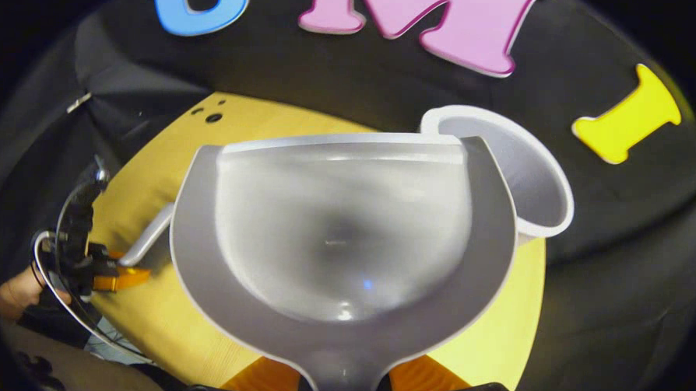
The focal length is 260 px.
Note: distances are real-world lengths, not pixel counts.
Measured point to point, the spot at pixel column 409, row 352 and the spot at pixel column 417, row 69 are 18.4 in apart.
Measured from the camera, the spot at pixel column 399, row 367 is 3.4 in away.
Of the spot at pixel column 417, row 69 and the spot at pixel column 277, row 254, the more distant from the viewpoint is the spot at pixel column 417, row 69.
